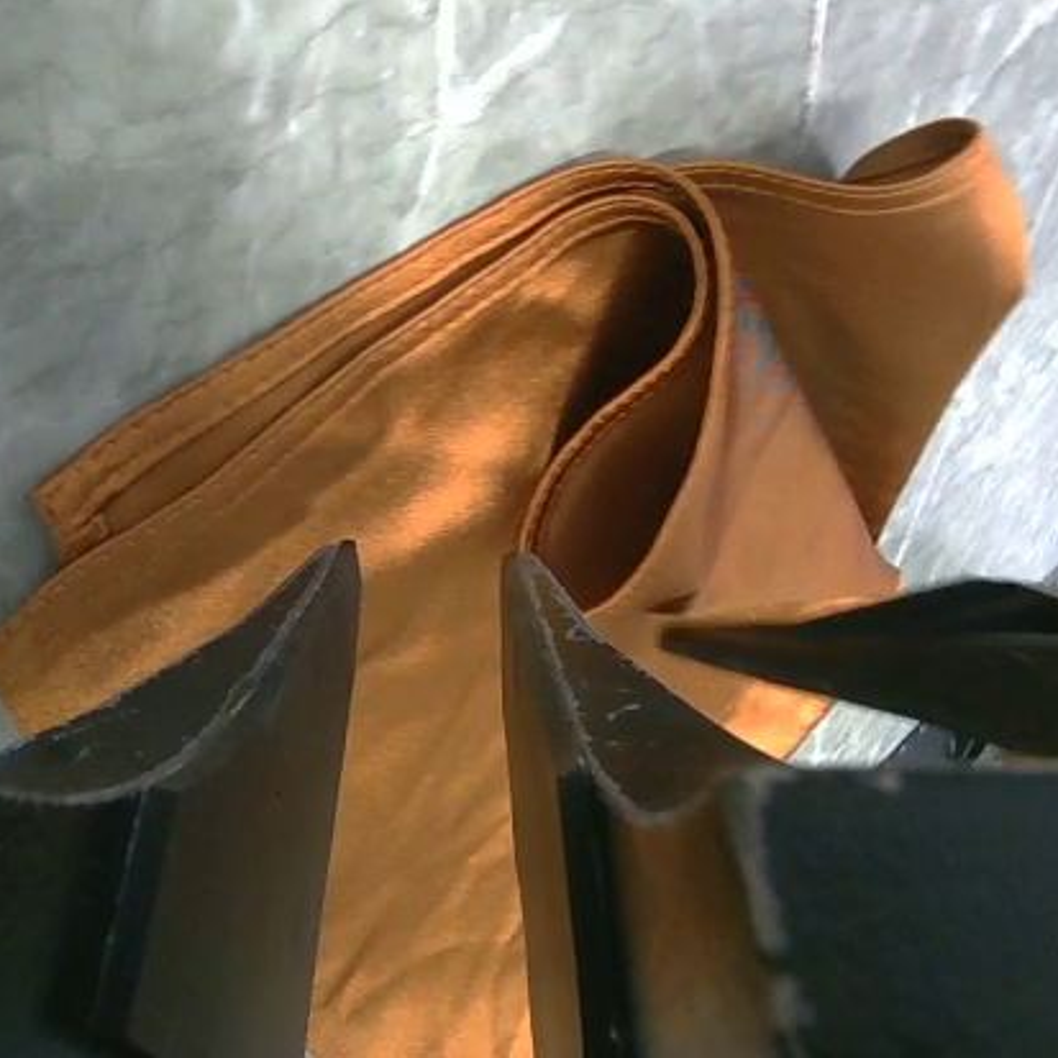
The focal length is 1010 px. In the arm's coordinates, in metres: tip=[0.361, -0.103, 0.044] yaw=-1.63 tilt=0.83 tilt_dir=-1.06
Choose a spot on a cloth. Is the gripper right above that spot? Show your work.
Cloth: at (669, 380)
Spot straight below the gripper: (308, 492)
Error right in the picture ≈ 0.074 m
Error up in the picture ≈ 0.006 m
Picture right, in the arm's axes = (cos(yaw), sin(yaw)) = (cos(-1.63), sin(-1.63)) = (-0.059, -0.998)
Picture up, in the arm's axes = (-sin(yaw), cos(yaw)) = (0.998, -0.059)
Move = error right * picture right + error up * picture up = 0.074 * (-0.059, -0.998) + 0.006 * (0.998, -0.059) = (0.002, -0.074) m
New position = tip + move = (0.361, -0.103) + (0.002, -0.074) = (0.363, -0.177) m
Length of the move = sqrt(0.002^2 + (-0.074)^2) = 0.074 m
Lined up (within 0.02 m)? 0.074 >= 0.02, so no
